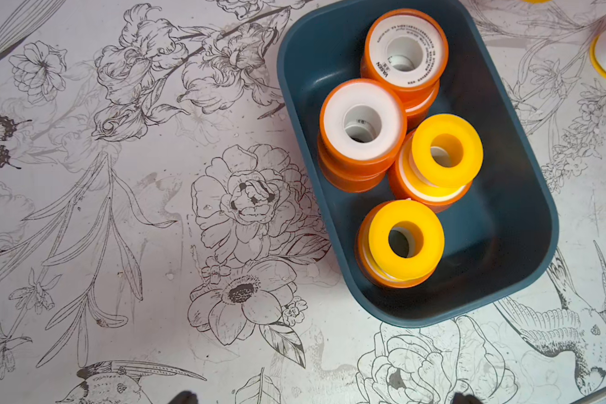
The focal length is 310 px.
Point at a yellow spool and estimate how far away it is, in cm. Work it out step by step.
Position in the image: (446, 140)
Endpoints: (446, 114), (446, 187)
Span in the image = 187 - 114 = 73 px
Physical span: about 5.8 cm
Depth = focal length * physical span / span in the image = 310 * 5.8 / 73 = 24.6 cm
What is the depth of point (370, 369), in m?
0.271
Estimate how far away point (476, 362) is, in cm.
27.3
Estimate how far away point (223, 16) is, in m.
0.326
